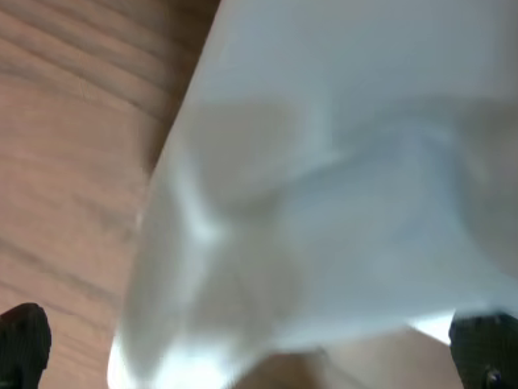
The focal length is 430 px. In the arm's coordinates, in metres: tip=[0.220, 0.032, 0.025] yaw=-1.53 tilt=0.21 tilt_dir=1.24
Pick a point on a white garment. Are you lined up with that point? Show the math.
White garment: at (413, 172)
Going straight down, the gripper lands at: (272, 240)
Offset right in the image ~ 0.037 m
Offset up in the image ~ 0.025 m
Image right, in the arm's axes = (cos(yaw), sin(yaw)) = (cos(-1.53), sin(-1.53)) = (0.041, -0.999)
Image up, in the arm's axes = (-sin(yaw), cos(yaw)) = (0.999, 0.041)
Move = offset right * image right + offset up * image up = 0.037 * (0.041, -0.999) + 0.025 * (0.999, 0.041) = (0.026, -0.036) m
Goal = tip + move = (0.220, 0.032) + (0.026, -0.036) = (0.246, -0.004) m
Distance to move = sqrt(0.026**2 + (-0.036)**2) = 0.044 m
Lined up (within 0.02 m)? 0.044 >= 0.02, so no
